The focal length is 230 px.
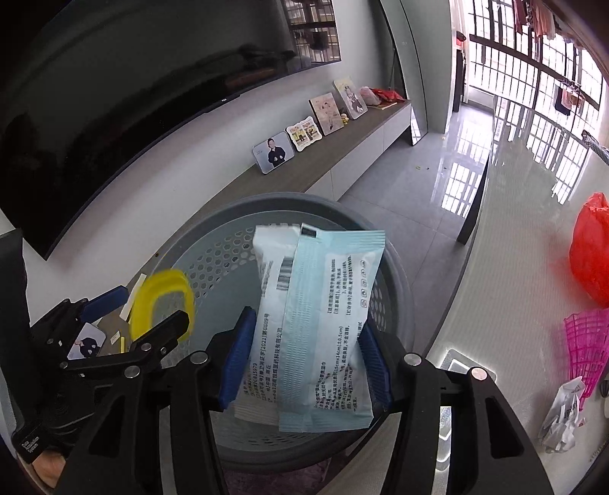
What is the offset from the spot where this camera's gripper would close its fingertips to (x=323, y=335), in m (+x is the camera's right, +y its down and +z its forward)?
(0.007, -0.002, -0.026)

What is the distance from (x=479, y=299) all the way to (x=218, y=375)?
155 mm

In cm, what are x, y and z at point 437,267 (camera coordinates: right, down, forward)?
(60.5, 3.7, 94.8)

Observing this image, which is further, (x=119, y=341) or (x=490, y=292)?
(x=119, y=341)

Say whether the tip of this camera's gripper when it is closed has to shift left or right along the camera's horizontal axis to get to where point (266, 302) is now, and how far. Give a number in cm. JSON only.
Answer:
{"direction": "left", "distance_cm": 1.9}

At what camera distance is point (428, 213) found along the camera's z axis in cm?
113.8

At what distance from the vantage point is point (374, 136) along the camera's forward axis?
3.337 ft

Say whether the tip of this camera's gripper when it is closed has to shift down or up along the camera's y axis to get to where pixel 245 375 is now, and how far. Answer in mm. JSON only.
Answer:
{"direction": "down", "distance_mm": 20}

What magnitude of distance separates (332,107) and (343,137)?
0.176 metres

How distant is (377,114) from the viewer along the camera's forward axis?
109.3 centimetres

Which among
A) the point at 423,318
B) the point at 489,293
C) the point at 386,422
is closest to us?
the point at 386,422

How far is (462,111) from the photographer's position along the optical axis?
78.18 inches

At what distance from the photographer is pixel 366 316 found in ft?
0.341

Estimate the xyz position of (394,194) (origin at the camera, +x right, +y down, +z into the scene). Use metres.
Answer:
(0.518, -0.376, 1.251)

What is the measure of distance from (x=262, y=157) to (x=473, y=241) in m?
0.821

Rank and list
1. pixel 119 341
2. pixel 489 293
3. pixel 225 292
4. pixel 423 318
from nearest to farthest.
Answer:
pixel 489 293 → pixel 225 292 → pixel 119 341 → pixel 423 318

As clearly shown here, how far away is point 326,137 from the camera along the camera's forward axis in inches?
38.63

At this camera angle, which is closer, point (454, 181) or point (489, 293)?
point (489, 293)

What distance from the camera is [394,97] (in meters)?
1.143

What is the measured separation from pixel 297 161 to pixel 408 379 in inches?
36.54

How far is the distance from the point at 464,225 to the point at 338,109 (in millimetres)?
856

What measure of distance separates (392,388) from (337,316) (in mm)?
46

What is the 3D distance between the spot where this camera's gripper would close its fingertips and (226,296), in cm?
21.9

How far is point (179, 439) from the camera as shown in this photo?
4.0 cm

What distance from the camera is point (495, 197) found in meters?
0.170

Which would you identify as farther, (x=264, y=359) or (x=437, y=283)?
(x=437, y=283)

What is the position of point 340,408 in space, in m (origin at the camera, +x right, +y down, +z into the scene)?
(0.017, 0.072, 0.096)
